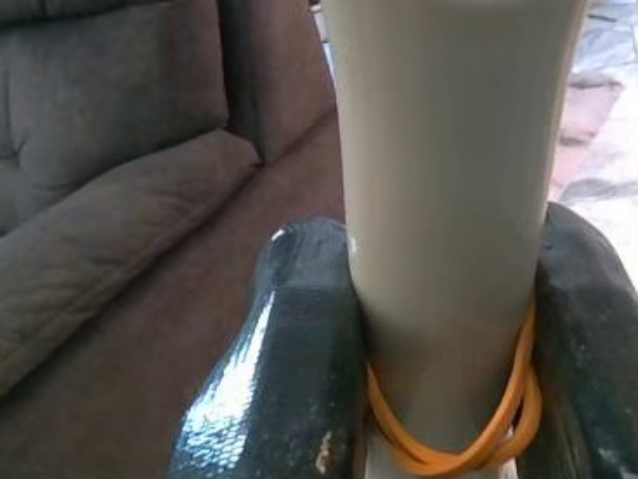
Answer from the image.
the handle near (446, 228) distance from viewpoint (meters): 0.06
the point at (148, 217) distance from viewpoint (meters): 0.83
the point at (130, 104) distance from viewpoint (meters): 0.87
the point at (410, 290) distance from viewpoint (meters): 0.07
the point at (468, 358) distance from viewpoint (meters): 0.07
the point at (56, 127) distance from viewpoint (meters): 0.93
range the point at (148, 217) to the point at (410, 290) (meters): 0.79
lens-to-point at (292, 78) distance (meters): 0.96
